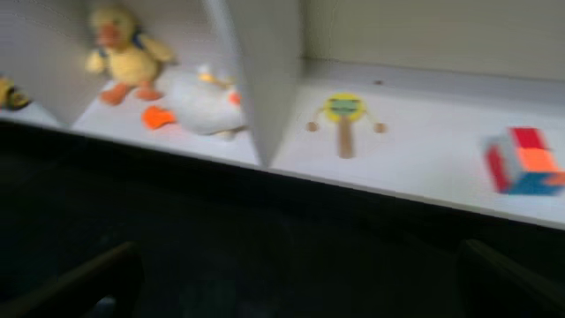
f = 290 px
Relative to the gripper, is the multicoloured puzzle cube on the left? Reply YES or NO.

NO

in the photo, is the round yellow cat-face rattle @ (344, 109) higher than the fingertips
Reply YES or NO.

YES

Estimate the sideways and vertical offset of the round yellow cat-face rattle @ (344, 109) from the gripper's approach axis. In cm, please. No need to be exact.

right: 8 centimetres, then down: 4 centimetres

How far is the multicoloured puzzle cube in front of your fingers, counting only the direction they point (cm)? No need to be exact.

16 centimetres

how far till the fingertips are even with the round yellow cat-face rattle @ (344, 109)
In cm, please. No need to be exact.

31 centimetres

